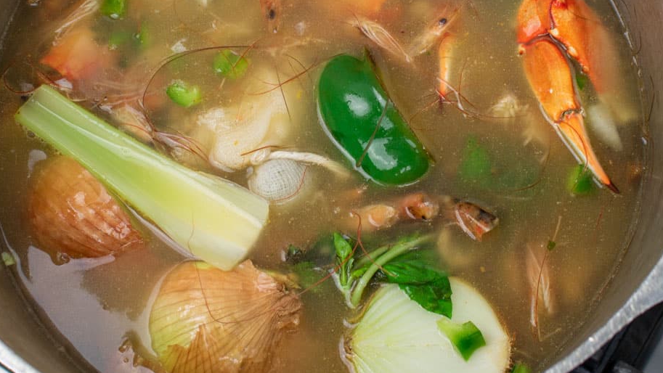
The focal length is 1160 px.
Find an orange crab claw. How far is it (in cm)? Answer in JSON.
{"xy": [560, 100], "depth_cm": 58.5}
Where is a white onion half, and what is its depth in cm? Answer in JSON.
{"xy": [422, 357], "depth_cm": 54.3}
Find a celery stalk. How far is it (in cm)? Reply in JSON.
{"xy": [152, 181], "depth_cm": 57.9}
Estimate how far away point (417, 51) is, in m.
0.600
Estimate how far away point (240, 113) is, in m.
0.586
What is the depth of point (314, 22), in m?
0.610
